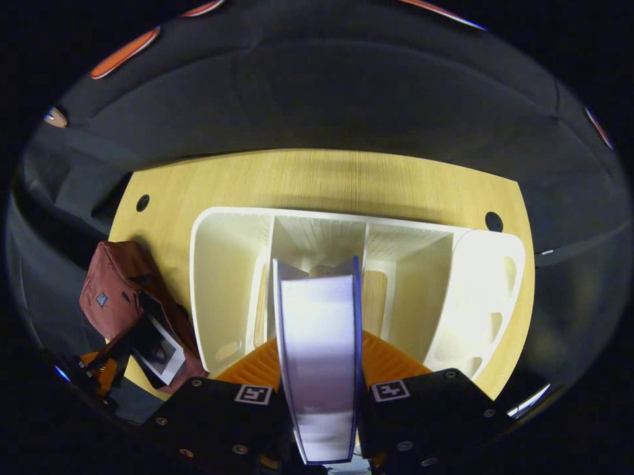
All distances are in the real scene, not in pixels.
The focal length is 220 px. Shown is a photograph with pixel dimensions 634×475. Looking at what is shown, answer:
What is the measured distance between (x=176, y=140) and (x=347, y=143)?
30.7 cm

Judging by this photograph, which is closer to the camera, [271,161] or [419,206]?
[419,206]

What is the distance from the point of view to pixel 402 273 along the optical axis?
29.0 centimetres

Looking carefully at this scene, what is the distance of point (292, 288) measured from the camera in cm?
10.1

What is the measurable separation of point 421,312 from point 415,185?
0.935 ft

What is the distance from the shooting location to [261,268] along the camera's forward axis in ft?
1.107

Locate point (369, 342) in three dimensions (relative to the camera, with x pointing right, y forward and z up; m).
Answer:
(0.033, 0.116, -0.074)

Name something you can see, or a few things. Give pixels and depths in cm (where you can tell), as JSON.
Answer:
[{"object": "book", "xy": [320, 349], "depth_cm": 9.0}, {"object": "schoolbag", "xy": [115, 290]}, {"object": "bookshelf", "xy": [221, 276], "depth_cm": 23.9}]

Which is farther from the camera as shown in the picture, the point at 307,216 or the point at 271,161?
the point at 271,161

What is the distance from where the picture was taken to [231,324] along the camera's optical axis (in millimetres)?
267

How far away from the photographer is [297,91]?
0.179 meters

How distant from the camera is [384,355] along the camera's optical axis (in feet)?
0.323

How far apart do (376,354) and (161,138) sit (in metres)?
0.436

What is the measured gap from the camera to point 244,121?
24.6cm

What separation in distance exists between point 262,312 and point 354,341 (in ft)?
0.887

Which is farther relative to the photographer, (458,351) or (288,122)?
(288,122)

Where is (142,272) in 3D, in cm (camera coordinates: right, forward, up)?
(-34.2, 30.8, -7.6)

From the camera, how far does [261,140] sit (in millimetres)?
328
